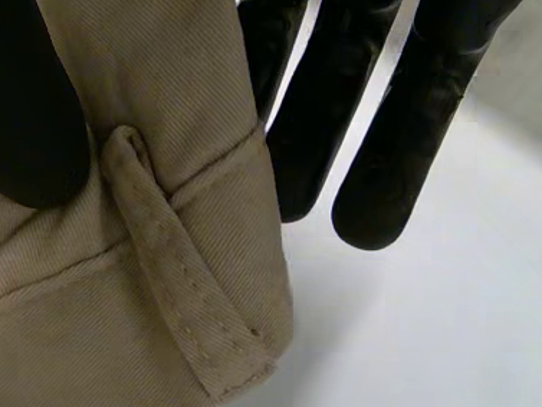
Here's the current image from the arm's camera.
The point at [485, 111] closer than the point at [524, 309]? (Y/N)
N
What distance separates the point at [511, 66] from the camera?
54.7 centimeters
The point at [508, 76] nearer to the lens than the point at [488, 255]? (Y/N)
N
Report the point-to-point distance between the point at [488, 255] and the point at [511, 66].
31.3 centimeters
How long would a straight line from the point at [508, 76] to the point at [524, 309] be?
34.2 centimeters
